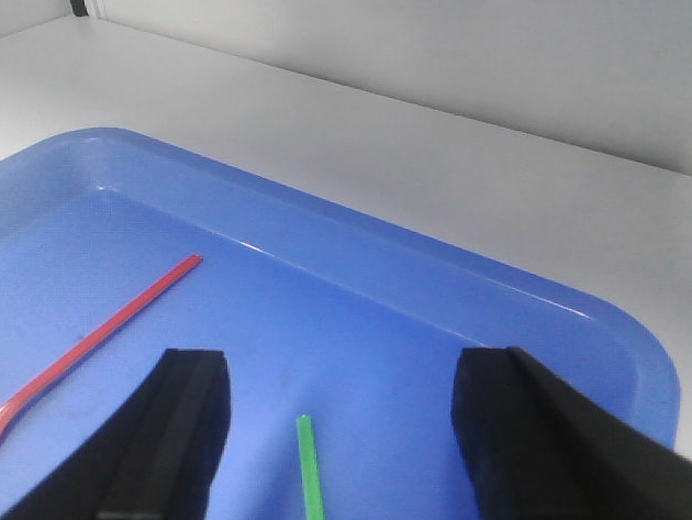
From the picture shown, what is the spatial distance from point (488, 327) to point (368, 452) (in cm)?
7.5

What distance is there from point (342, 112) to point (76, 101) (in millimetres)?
204

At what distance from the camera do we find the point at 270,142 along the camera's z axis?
1.231 feet

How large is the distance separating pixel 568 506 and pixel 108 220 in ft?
0.920

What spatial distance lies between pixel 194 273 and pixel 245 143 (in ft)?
0.442

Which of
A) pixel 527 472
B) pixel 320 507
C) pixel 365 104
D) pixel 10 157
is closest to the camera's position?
pixel 527 472

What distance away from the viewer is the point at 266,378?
0.741ft

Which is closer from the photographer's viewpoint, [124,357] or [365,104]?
[124,357]

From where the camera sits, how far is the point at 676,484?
0.230 ft

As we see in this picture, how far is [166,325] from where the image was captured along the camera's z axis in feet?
0.805

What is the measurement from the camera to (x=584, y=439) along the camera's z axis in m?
0.080

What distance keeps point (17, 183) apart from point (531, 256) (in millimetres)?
270

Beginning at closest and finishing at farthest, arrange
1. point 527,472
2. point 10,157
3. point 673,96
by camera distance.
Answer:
1. point 527,472
2. point 10,157
3. point 673,96

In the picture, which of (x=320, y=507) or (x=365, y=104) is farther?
(x=365, y=104)

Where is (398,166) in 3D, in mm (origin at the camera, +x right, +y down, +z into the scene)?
(33, -61, 352)

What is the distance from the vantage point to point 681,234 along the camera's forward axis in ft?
0.999

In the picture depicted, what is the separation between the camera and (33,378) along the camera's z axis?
22.3 centimetres

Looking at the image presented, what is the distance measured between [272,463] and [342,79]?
1.111 feet

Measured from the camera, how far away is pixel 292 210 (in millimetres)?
268

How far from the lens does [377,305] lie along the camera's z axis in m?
0.256

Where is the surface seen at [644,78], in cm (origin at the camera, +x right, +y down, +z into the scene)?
(18.3, -11.2, 33.8)

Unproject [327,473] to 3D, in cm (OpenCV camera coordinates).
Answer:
(-0.7, 7.5, 19.7)

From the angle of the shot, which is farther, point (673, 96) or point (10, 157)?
point (673, 96)
